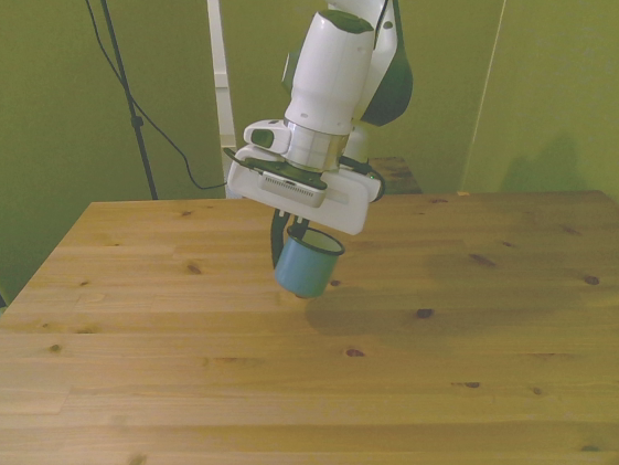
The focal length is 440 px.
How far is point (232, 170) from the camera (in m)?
0.598
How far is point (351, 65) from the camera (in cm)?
49.7
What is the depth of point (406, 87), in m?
0.585
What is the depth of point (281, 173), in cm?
58.6
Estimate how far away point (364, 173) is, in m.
0.566
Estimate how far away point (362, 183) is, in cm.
55.7
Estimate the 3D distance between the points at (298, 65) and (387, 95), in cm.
13.9
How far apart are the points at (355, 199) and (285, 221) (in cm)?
10.7
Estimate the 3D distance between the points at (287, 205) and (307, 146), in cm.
9.7
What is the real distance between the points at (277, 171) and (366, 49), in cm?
18.7
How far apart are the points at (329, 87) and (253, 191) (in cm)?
17.8
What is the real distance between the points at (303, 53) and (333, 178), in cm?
15.5
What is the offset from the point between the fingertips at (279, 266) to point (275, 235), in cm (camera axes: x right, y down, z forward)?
-0.6, -4.7, -2.9
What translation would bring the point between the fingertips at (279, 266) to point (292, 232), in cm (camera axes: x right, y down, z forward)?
1.9, -5.2, -3.9
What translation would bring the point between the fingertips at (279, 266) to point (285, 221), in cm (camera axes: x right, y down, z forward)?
0.8, -6.7, -4.2
